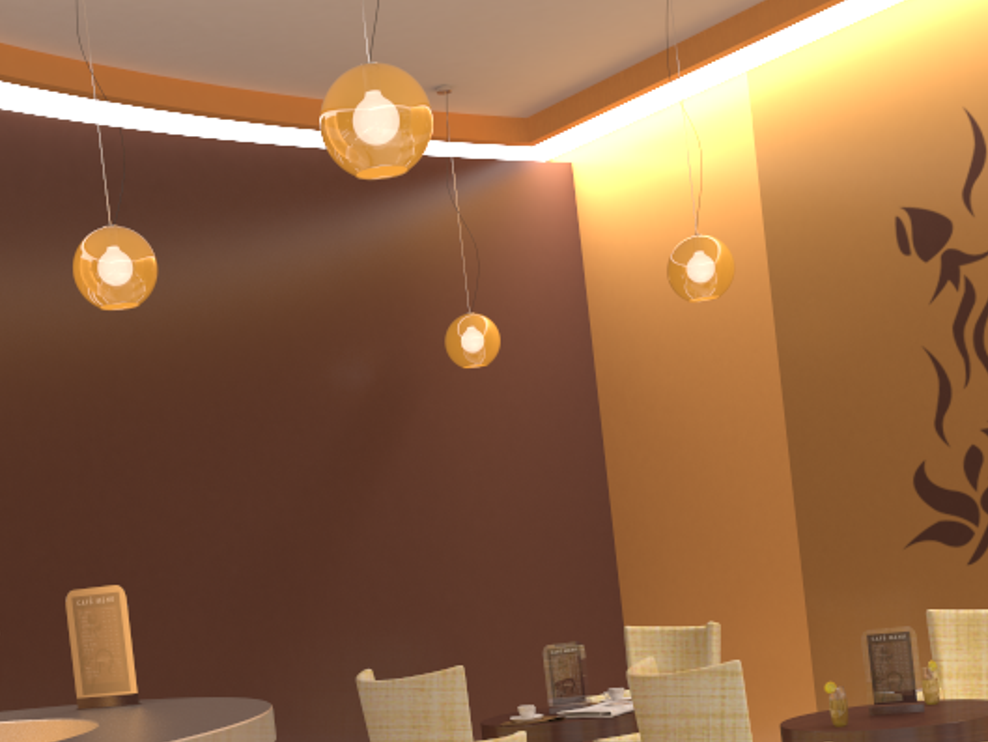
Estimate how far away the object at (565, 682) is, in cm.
804.1
